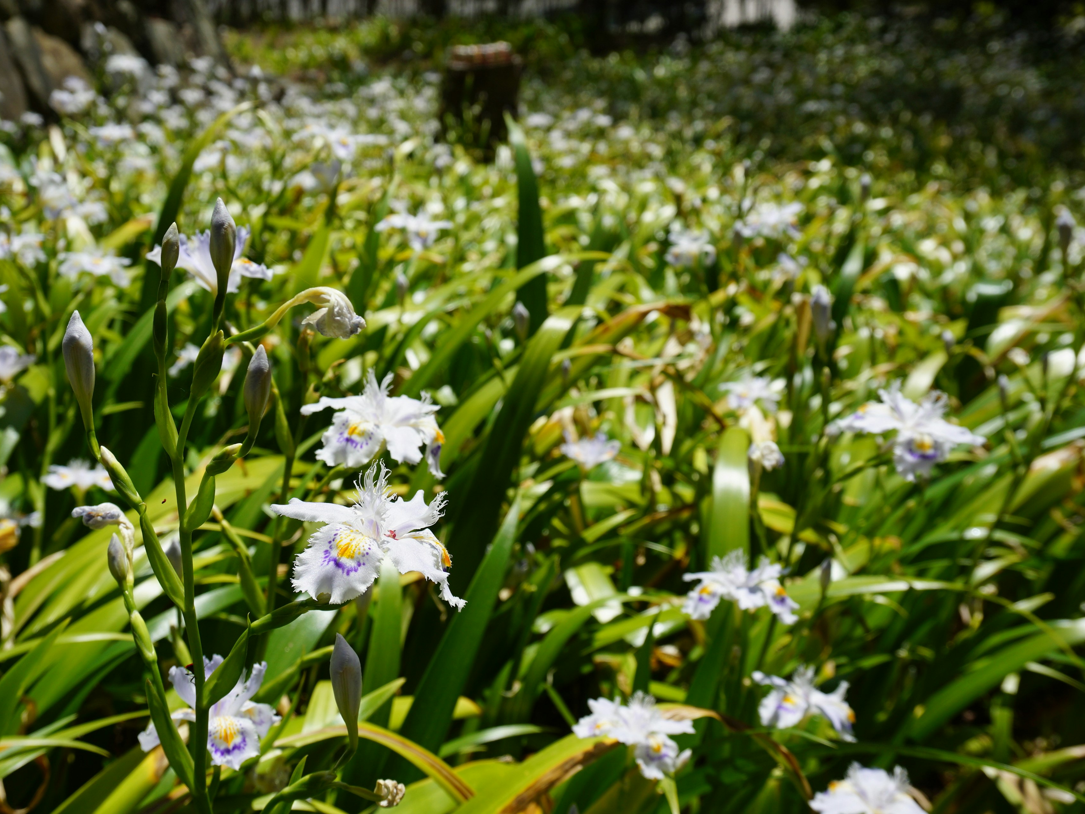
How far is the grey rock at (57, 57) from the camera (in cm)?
166.7
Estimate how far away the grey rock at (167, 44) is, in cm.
206.1
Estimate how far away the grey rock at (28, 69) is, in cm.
155.8
